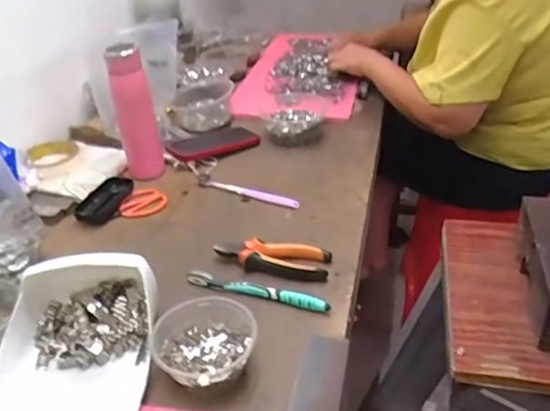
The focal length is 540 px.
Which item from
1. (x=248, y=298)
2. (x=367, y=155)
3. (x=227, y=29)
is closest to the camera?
(x=248, y=298)

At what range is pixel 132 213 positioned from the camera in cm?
82.7

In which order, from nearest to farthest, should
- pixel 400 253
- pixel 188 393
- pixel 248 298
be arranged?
pixel 188 393 < pixel 248 298 < pixel 400 253

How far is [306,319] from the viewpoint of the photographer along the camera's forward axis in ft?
2.064

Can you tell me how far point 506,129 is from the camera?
3.700ft

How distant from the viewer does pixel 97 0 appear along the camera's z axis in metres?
1.185

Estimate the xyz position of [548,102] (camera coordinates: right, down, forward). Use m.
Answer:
(0.559, -0.211, 1.108)

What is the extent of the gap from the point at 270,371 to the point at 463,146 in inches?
31.73

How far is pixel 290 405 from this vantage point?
527mm

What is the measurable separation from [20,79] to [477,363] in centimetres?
87.4

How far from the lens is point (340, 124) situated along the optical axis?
1.070 metres

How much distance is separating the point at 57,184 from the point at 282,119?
40.9cm

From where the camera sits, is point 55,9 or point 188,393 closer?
point 188,393

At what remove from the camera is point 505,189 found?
1269 millimetres

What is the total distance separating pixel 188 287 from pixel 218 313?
0.371ft

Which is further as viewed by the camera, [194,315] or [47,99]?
[47,99]

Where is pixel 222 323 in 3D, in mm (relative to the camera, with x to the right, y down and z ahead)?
(-57, 127, 586)

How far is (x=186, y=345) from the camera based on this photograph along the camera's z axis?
574mm

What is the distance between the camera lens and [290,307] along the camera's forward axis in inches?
25.50

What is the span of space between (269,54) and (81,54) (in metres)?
0.543

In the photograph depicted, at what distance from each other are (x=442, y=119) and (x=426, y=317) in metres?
0.387

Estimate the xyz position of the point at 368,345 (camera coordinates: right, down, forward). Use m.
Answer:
(0.265, 0.397, 1.542)

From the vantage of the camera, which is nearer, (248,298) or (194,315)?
(194,315)
